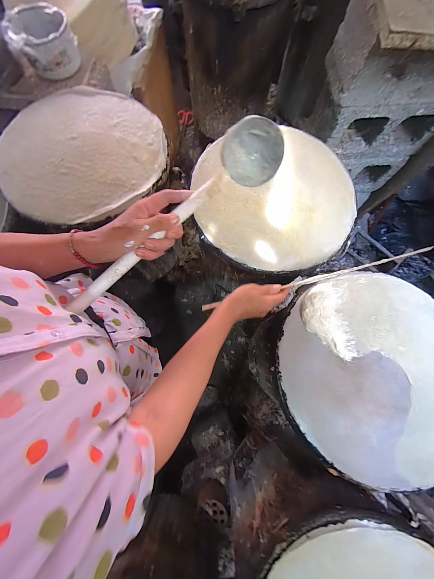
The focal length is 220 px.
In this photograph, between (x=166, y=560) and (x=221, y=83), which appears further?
(x=221, y=83)

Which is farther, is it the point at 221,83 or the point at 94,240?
the point at 221,83

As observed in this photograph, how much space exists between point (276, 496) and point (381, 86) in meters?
1.060

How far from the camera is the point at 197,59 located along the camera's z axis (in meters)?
0.824

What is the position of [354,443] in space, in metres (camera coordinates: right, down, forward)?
(0.235, 0.263, 0.379)

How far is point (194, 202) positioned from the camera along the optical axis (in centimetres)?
32.5

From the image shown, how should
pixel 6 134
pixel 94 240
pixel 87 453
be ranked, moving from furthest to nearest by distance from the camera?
1. pixel 6 134
2. pixel 94 240
3. pixel 87 453

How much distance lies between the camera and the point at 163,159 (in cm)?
51.9

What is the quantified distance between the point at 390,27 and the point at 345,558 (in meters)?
0.952

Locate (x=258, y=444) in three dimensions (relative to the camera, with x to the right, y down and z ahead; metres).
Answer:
(0.130, 0.486, 0.698)

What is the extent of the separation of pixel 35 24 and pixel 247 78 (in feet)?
2.120

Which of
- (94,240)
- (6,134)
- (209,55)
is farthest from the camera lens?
(209,55)

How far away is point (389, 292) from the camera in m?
0.456

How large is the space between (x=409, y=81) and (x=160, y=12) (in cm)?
89.1

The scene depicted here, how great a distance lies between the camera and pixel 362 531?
0.355 meters

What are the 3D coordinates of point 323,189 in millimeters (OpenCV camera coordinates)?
(247, -232, 514)

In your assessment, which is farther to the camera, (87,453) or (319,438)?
(319,438)

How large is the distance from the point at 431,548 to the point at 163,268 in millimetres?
933

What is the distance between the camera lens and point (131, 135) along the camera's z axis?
21.01 inches

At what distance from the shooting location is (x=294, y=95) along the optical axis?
1.203 meters

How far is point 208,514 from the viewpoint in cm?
69.4

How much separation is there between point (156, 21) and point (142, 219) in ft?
3.541

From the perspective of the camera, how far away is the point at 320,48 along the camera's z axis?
91.9 cm
